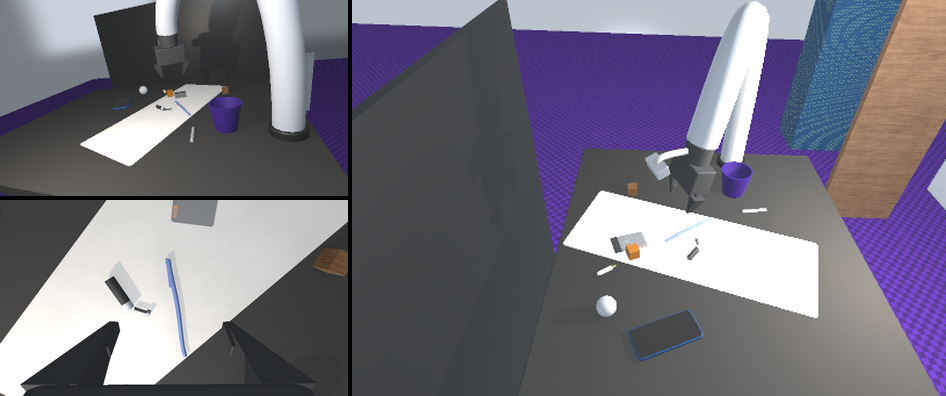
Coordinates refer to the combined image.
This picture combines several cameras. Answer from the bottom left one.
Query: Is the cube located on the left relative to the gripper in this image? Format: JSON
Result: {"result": false}
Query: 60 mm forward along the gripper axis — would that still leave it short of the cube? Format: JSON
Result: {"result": true}
